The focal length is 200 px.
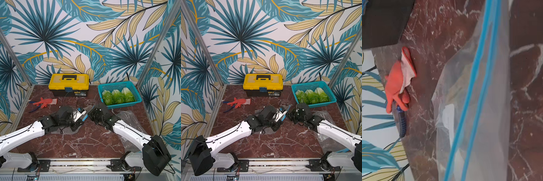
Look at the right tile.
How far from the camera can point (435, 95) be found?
40.8cm

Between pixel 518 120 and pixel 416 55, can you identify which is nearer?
pixel 518 120

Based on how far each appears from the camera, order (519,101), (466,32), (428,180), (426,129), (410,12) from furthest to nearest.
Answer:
(428,180)
(426,129)
(410,12)
(466,32)
(519,101)

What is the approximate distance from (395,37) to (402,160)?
436mm

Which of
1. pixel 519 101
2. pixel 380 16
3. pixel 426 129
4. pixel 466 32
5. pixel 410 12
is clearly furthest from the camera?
pixel 426 129

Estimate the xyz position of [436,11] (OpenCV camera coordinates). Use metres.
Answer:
(-0.028, -0.123, 0.349)

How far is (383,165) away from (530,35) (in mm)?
647

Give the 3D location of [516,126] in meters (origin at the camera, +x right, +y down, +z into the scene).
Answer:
(0.081, 0.042, 0.255)

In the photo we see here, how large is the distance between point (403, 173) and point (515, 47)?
62.8 centimetres

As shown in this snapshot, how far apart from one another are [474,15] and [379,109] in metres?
0.588

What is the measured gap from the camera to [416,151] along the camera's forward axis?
22.56 inches

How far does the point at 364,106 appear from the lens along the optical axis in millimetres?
737

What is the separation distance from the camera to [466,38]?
0.983 ft

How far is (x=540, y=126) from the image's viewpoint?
0.228m

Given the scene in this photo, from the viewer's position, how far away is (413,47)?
1.472 ft

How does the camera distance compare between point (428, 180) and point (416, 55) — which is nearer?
point (416, 55)

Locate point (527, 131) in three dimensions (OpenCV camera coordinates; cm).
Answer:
(9.0, 4.6, 24.3)

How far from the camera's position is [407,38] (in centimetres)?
46.4

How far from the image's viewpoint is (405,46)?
1.572 ft

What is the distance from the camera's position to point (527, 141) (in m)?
0.248

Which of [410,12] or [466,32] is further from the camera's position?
[410,12]

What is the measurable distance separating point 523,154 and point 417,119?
31.8cm

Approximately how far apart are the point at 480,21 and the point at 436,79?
15.5 cm
